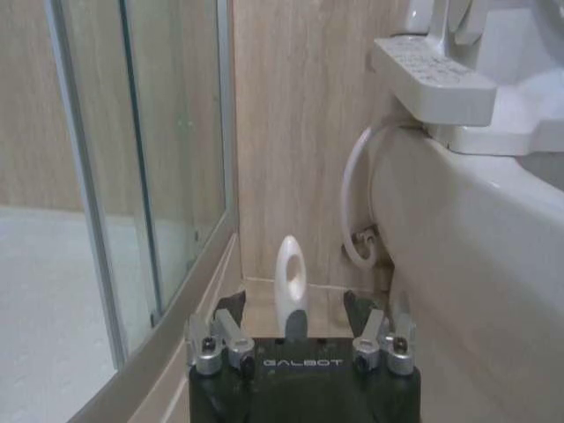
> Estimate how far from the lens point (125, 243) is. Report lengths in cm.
I'd say 36.7 centimeters.
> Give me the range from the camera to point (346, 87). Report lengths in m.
Maybe 0.668 meters.
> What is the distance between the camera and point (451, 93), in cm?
I'd estimate 20.6 centimeters.
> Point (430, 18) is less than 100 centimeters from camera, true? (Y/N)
Y
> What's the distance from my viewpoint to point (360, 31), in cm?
Close to 64.2 centimeters.
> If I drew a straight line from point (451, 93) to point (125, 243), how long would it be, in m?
Around 0.373 meters, point to point.
